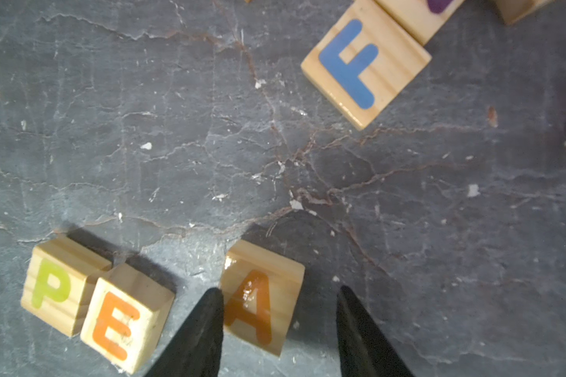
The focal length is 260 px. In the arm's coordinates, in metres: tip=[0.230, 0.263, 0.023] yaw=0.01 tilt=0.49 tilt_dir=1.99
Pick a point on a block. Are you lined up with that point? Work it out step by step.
Block: at (261, 296)
Going straight down, the gripper lands at: (282, 308)
Gap right in the picture: about -0.008 m
Gap up in the picture: about 0.004 m
Picture right, in the arm's axes = (cos(yaw), sin(yaw)) = (cos(0.01), sin(0.01)) = (1.000, 0.010)
Picture up, in the arm's axes = (-sin(yaw), cos(yaw)) = (-0.010, 1.000)
Move = gap right * picture right + gap up * picture up = -0.008 * (1.000, 0.010) + 0.004 * (-0.010, 1.000) = (-0.008, 0.004) m
Target = tip + move = (0.230, 0.263) + (-0.008, 0.004) = (0.222, 0.267) m
Length of the move = sqrt((-0.008)^2 + 0.004^2) = 0.009 m
Lined up (within 0.02 m)? 0.009 < 0.02, so yes
